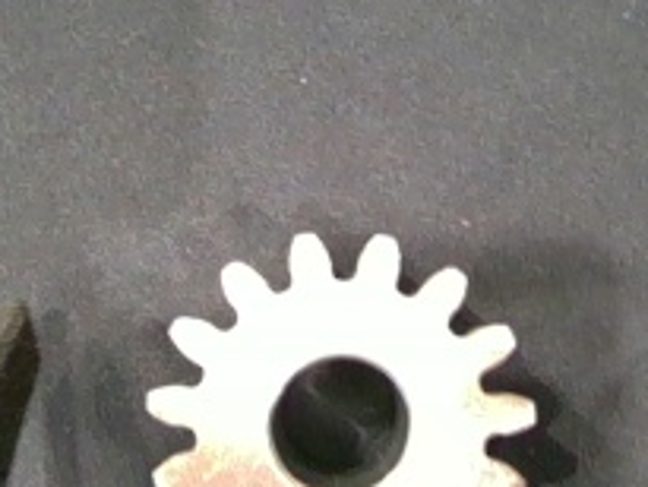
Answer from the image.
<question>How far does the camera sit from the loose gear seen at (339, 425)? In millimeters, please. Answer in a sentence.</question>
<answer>The distance from the camera to the loose gear seen at (339, 425) is 135 millimeters.</answer>
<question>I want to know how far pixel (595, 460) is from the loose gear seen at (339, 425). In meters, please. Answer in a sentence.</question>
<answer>The distance from pixel (595, 460) to the loose gear seen at (339, 425) is 0.035 meters.</answer>
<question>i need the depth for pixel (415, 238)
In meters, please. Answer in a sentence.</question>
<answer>The distance from the camera to pixel (415, 238) is 0.139 meters.</answer>
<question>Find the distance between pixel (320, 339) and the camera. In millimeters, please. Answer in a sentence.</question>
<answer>Pixel (320, 339) is at a depth of 112 millimeters.</answer>
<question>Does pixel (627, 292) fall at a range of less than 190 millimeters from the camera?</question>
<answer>Yes</answer>
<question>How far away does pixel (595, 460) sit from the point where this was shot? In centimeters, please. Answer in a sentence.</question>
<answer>Pixel (595, 460) lies at roughly 13.7 centimeters from the camera.</answer>
